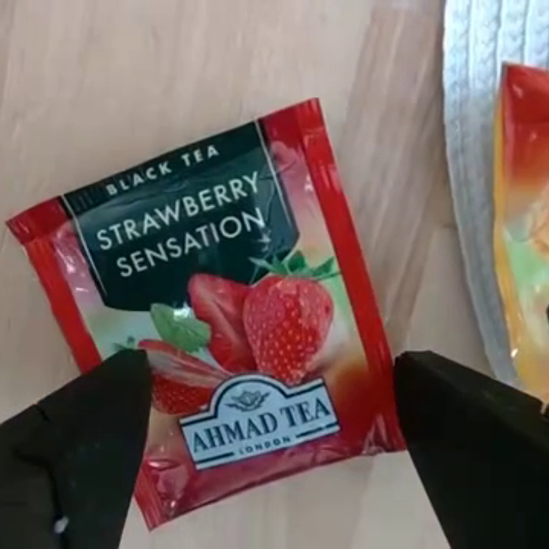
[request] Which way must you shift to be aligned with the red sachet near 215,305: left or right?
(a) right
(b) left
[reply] b
